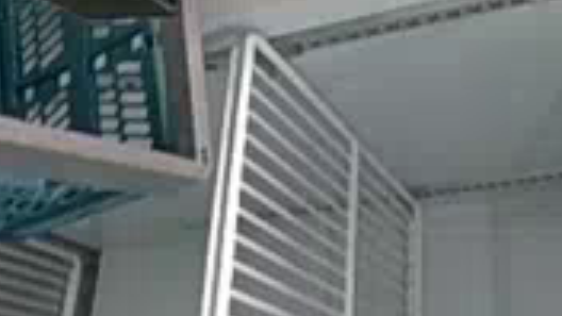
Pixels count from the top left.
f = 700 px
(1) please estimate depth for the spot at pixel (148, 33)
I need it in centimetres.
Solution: Roughly 39.9 cm from the viewpoint.
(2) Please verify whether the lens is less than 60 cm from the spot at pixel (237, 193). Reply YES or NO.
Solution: YES.
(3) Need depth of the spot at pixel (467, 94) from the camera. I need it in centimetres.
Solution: Roughly 53.0 cm.
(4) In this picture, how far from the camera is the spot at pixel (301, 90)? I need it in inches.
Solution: Depth: 20.7 in.
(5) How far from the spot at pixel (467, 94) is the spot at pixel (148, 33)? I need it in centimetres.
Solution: My estimate is 25.0 cm.
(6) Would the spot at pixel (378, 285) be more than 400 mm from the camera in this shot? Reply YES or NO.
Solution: YES.
